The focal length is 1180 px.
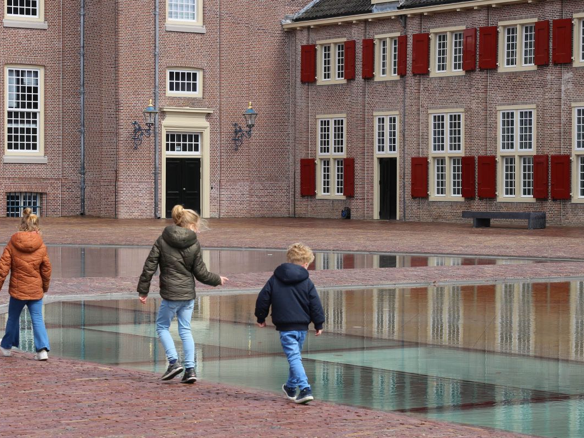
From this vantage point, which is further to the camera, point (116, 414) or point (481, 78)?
point (481, 78)

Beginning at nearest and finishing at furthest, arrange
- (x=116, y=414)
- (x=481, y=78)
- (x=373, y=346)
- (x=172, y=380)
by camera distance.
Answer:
(x=116, y=414) → (x=172, y=380) → (x=373, y=346) → (x=481, y=78)

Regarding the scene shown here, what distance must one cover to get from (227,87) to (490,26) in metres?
9.47

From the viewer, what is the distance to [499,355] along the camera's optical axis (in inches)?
411

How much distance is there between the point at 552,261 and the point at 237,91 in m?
21.0

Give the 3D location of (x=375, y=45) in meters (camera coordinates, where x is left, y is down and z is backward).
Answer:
(-2.78, -5.75, -39.31)

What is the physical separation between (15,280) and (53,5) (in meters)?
30.8

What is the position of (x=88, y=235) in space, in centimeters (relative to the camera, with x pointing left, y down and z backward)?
(512, 41, -2970)

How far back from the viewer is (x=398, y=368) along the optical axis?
9.62 m

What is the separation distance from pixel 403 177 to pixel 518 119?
4569 mm

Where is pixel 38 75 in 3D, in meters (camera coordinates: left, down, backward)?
(8.54, -4.83, -39.53)

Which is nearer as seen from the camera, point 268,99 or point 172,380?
point 172,380

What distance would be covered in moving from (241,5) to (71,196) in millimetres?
8808

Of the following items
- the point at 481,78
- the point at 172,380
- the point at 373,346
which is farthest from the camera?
the point at 481,78

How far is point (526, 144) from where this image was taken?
35765 mm

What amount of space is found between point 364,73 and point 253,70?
4.18 m

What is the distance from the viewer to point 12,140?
39.2 m

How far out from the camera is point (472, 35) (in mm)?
36569

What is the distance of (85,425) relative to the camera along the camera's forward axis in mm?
7078

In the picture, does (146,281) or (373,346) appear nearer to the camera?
(146,281)

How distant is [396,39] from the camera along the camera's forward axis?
38.8 meters

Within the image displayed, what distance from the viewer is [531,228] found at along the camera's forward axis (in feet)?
110

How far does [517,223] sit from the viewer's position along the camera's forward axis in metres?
36.1
